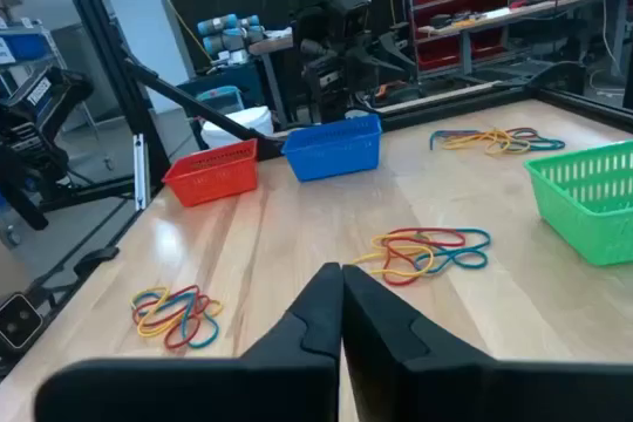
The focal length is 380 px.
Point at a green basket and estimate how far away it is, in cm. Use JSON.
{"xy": [606, 188], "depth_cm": 36.0}
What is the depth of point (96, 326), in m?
0.392
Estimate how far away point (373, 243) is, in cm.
40.5
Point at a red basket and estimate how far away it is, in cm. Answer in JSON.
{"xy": [210, 175], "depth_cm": 59.3}
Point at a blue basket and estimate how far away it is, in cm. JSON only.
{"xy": [331, 150], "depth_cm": 56.2}
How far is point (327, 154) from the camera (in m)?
0.565
